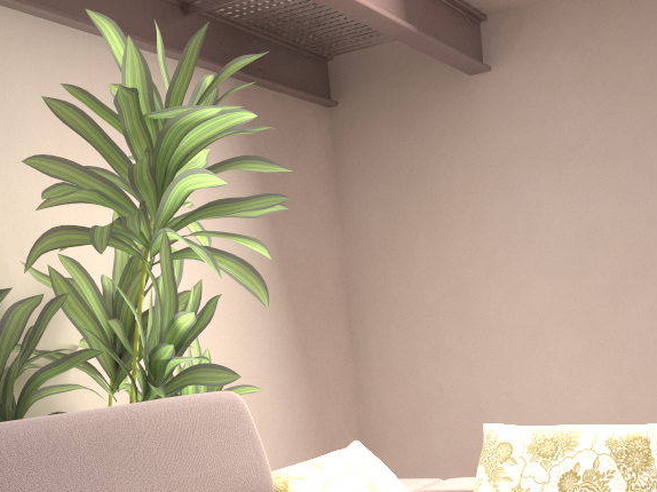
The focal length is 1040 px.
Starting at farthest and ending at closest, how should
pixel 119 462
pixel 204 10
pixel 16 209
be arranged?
pixel 204 10, pixel 16 209, pixel 119 462

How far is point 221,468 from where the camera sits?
6.72ft

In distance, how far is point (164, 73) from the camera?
268 cm

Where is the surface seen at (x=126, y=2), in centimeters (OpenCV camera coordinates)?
(-63, -74, 356)

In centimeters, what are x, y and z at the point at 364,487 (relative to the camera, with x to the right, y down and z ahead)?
(8, 55, 235)

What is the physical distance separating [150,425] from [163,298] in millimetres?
546

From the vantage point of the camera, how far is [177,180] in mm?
2428

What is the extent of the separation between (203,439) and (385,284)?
255 cm

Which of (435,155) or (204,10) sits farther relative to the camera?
(435,155)

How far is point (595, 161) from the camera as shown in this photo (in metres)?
4.11

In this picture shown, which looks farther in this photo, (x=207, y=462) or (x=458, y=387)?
(x=458, y=387)

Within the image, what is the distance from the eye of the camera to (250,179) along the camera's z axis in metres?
4.06

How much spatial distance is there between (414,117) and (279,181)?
0.66 m

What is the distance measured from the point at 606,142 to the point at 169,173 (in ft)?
6.89

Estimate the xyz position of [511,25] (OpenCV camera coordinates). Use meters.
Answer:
(0.71, -0.83, 4.30)

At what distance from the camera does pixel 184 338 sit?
2.33 meters

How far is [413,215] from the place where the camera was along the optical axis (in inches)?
176

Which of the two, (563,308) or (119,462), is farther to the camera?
(563,308)

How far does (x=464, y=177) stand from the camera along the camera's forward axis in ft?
14.3

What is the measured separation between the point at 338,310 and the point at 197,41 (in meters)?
2.11

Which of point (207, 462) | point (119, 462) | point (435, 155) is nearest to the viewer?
point (119, 462)

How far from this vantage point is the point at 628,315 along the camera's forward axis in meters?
4.01

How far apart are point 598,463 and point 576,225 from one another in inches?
70.6
